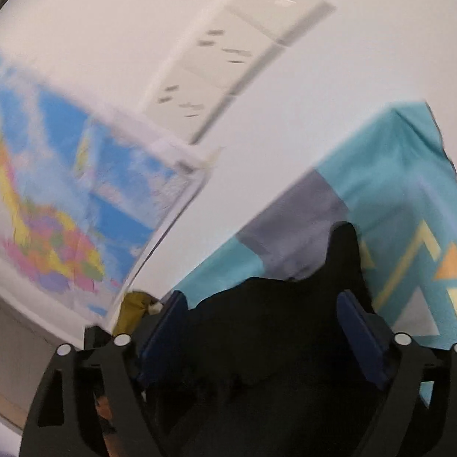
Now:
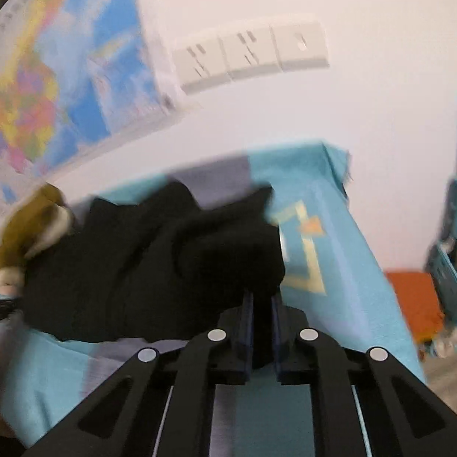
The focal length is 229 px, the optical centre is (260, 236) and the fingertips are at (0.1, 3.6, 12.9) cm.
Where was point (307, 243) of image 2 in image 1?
[456, 298]
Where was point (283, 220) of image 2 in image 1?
[417, 271]
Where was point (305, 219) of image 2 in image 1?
[442, 256]
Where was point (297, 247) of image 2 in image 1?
[447, 311]
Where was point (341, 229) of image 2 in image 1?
out of view
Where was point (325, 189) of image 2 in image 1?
[434, 179]
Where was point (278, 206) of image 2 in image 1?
[395, 245]
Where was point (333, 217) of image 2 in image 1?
out of view
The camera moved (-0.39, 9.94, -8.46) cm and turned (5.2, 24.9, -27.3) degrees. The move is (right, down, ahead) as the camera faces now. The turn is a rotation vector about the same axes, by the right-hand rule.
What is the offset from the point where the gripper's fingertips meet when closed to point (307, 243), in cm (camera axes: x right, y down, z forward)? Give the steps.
In image 1: (456, 298)
Lens distortion: too large to triangulate
Depth ≈ 24.4 cm
Right of the camera = (x − centre x) × depth ÷ focal length = (307 − 260) × 24.4 ÷ 229 = 5.0 cm
Down from the camera = (y − centre y) × depth ÷ focal length = (243 − 236) × 24.4 ÷ 229 = 0.7 cm
From the fingertips = (right, down, depth) − fingertips = (5.0, 0.7, 24.4) − (0.1, 3.6, 12.9) = (4.9, -2.9, 11.5) cm
Is that point where the fingertips would close? no
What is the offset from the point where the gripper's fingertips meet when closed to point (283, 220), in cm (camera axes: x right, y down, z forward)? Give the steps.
In image 1: (417, 271)
Lens distortion: too large to triangulate
Depth ≈ 28.7 cm
Right of the camera = (x − centre x) × depth ÷ focal length = (283 − 260) × 28.7 ÷ 229 = 2.9 cm
Down from the camera = (y − centre y) × depth ÷ focal length = (220 − 236) × 28.7 ÷ 229 = -2.0 cm
From the fingertips = (right, down, depth) − fingertips = (2.9, -2.0, 28.7) − (0.1, 3.6, 12.9) = (2.8, -5.6, 15.8) cm
Is that point where the fingertips would close? no
